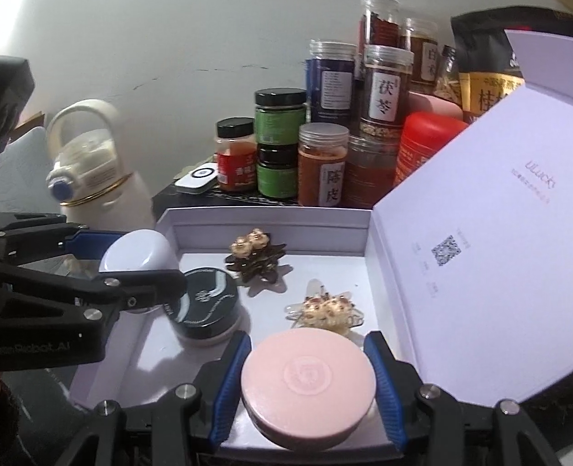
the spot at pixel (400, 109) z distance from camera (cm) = 30.3
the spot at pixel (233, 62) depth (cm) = 46.1
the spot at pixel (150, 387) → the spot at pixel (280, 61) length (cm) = 50.5
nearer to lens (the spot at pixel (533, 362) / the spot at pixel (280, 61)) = spot at pixel (533, 362)
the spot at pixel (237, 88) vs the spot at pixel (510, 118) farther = spot at pixel (237, 88)
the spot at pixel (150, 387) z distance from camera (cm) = 18.3
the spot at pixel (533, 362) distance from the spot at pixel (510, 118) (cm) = 20.1
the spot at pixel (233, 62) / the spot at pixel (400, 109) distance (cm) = 33.6
